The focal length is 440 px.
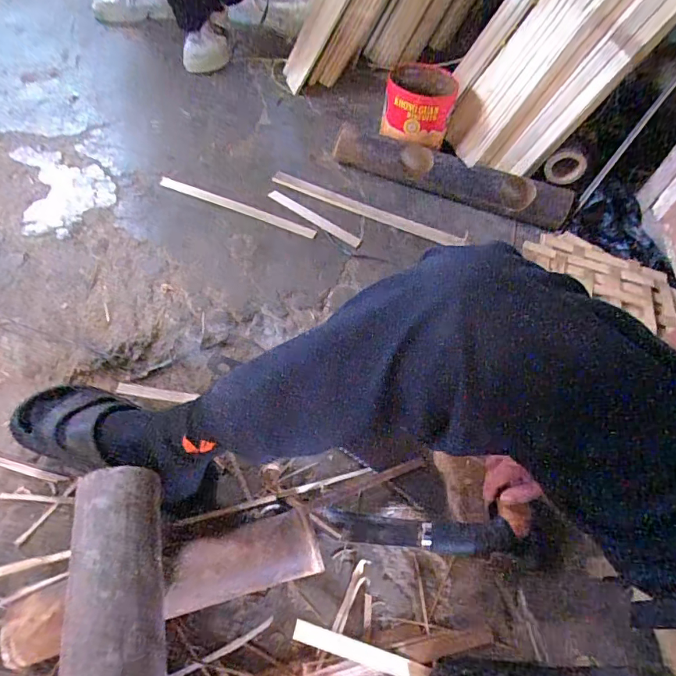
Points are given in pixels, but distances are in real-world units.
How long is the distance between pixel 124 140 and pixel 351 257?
594 mm

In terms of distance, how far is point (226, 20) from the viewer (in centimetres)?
126.3

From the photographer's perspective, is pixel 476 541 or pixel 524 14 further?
pixel 524 14

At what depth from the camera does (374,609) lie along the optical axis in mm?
501

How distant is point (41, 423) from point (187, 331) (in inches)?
9.34

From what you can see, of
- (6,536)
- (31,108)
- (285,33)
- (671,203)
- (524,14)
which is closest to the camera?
(6,536)

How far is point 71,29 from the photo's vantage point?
1217mm

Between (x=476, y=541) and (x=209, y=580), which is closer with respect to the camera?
(x=209, y=580)

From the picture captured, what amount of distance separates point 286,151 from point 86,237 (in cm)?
43.5

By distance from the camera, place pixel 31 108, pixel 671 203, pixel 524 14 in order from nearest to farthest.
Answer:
pixel 671 203
pixel 524 14
pixel 31 108

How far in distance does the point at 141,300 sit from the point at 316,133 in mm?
523

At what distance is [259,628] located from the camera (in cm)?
47.9

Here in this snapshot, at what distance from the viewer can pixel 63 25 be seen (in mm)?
1228

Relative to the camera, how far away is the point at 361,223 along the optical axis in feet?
2.872

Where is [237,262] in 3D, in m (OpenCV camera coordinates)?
(-0.183, -0.137, 0.802)

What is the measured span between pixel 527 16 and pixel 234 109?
0.639 meters

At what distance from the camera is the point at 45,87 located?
3.512 feet

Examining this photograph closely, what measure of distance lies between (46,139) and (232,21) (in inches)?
26.07

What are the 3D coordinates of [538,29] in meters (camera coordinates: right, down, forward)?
(0.380, -0.583, 0.838)

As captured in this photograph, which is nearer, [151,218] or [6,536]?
[6,536]

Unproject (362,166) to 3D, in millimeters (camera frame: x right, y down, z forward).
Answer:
(52, -364, 937)

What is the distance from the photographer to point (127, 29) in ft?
4.090

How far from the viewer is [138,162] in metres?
0.935
